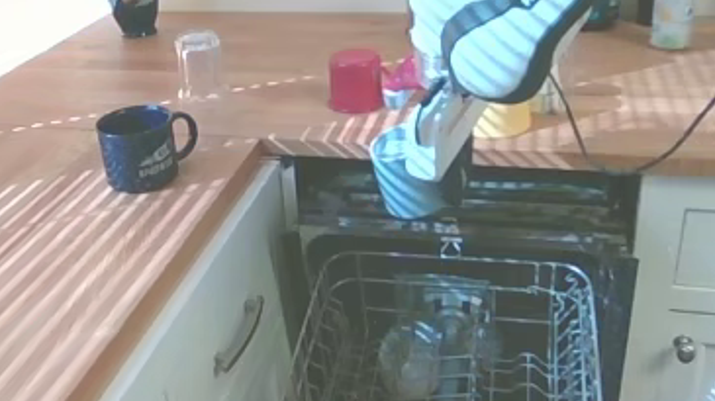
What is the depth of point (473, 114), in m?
0.88
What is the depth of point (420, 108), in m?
0.79
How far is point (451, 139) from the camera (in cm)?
83.4
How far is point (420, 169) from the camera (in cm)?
82.0
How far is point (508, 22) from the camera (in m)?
0.64
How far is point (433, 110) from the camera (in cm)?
80.3
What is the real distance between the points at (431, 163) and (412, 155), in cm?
2.2
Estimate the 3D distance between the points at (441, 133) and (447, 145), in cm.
2.8
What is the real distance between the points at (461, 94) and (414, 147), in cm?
8.1
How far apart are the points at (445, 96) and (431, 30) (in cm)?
7.7
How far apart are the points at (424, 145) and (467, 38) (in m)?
0.17
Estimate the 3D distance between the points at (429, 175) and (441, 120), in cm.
6.1
